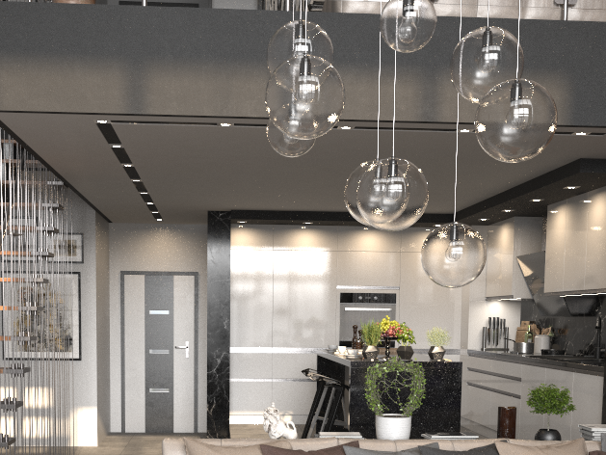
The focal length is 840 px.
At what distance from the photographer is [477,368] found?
923cm

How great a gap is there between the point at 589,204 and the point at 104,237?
5.64 meters

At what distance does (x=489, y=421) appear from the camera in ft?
28.5

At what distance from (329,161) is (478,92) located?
11.8 feet

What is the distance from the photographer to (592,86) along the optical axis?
535cm

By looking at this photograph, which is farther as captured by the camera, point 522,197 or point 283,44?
point 522,197

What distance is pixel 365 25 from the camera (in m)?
5.24

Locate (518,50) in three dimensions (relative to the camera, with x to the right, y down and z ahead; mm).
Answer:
(690, -552, 2906)

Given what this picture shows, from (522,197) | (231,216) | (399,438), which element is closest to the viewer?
(399,438)

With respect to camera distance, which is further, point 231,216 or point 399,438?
point 231,216

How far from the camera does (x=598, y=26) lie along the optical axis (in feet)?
17.7

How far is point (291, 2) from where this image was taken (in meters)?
9.51

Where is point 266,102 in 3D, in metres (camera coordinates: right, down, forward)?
(-0.11, -0.36, 2.60)

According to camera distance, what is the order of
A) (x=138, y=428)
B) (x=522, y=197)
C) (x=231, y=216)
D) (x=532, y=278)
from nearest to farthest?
1. (x=522, y=197)
2. (x=532, y=278)
3. (x=231, y=216)
4. (x=138, y=428)

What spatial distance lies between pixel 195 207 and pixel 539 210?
3519mm

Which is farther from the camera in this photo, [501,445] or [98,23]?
[98,23]

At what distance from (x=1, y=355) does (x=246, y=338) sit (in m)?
2.76

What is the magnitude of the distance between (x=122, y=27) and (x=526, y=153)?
314 centimetres

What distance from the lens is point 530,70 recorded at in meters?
5.32

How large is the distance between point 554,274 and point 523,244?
3.81ft

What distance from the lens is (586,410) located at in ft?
21.3

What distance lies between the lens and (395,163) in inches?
111

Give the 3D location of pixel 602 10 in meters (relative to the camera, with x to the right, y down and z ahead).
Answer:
(1.80, -1.27, 5.52)
